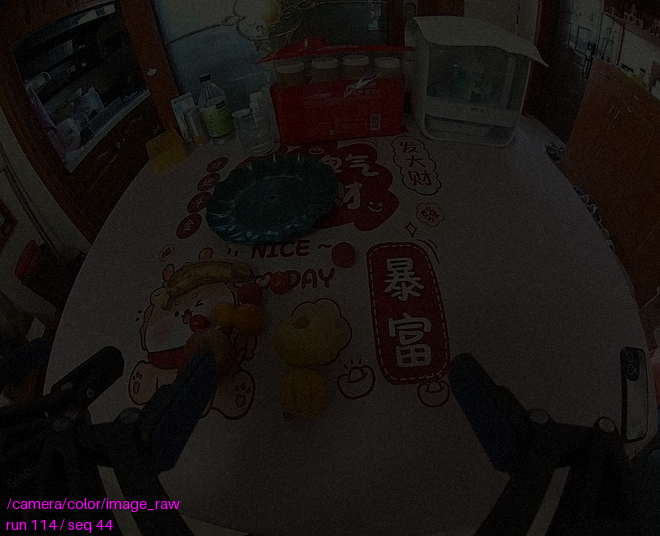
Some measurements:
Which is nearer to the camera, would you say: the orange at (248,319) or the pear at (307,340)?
the pear
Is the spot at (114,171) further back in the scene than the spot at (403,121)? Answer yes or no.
yes
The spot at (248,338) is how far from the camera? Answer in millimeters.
352 millimeters
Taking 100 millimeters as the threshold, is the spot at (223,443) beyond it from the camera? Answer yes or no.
yes
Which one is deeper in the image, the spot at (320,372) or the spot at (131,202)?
the spot at (131,202)
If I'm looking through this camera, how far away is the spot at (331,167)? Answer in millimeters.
501 millimeters
